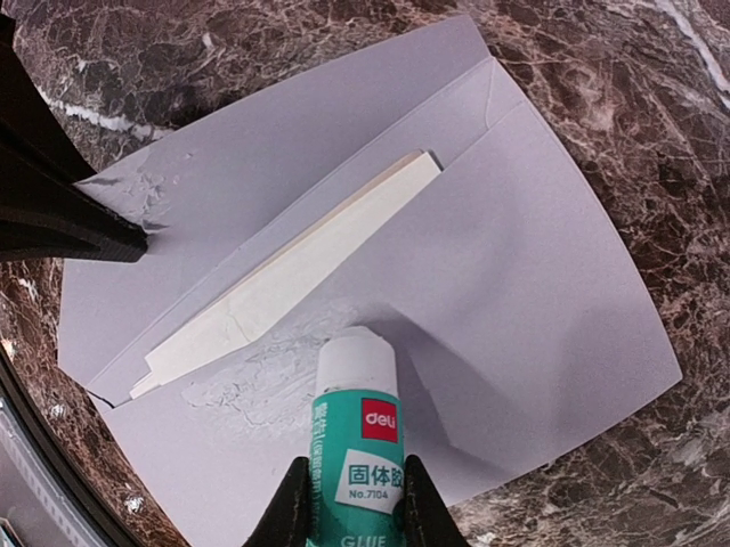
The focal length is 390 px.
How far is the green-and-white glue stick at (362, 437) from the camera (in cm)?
8.9
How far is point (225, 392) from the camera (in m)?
0.134
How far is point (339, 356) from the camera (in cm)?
9.7
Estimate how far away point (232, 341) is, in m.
0.129
